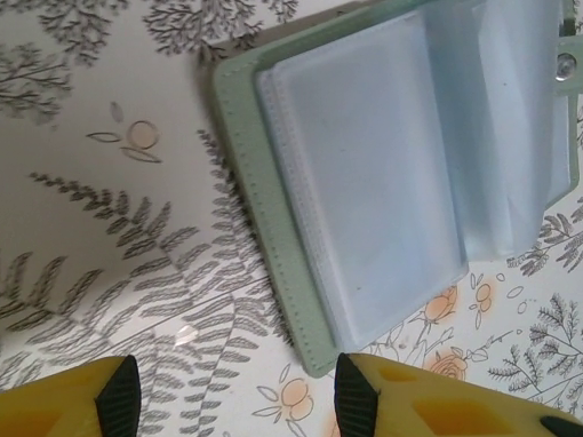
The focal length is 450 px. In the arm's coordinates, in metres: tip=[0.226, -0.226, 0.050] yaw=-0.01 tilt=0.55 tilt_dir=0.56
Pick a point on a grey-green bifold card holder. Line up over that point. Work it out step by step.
Grey-green bifold card holder: at (399, 135)
Spot straight below the gripper: (176, 313)
Offset right in the image ≈ 0.071 m
Offset up in the image ≈ 0.049 m
Image right, in the arm's axes = (cos(yaw), sin(yaw)) = (cos(-0.01), sin(-0.01)) = (1.000, -0.010)
Image up, in the arm's axes = (-sin(yaw), cos(yaw)) = (0.010, 1.000)
Move = offset right * image right + offset up * image up = 0.071 * (1.000, -0.010) + 0.049 * (0.010, 1.000) = (0.071, 0.048) m
New position = tip + move = (0.226, -0.226) + (0.071, 0.048) = (0.297, -0.178) m
Length of the move = sqrt(0.071^2 + 0.048^2) = 0.086 m
Lined up before the move (within 0.02 m)? 0.086 >= 0.02, so no
